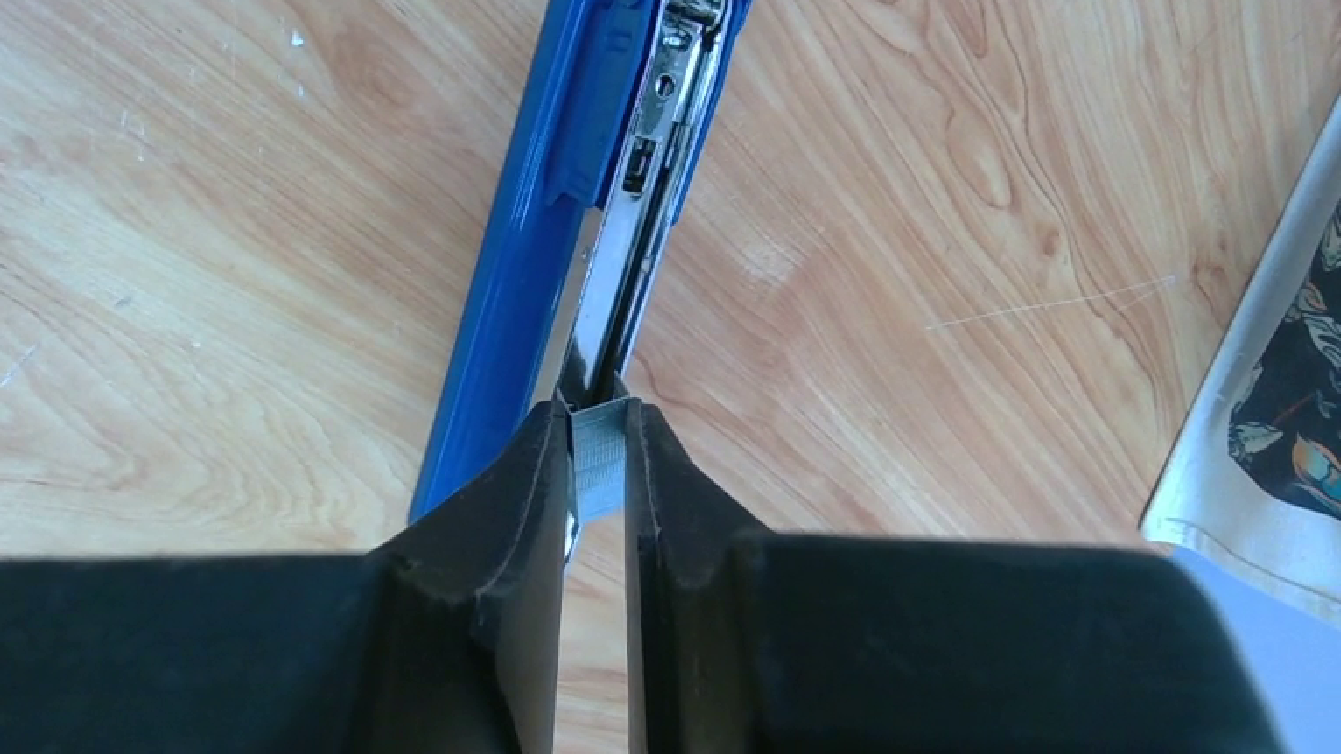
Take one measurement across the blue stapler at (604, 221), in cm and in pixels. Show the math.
True size: about 3.8 cm
Edges: (499, 187), (664, 241)
Apparent size = sqrt((664 - 499)^2 + (241 - 187)^2) = 174 px
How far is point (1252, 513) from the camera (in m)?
0.325
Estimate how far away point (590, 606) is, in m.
0.229
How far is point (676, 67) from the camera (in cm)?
14.1
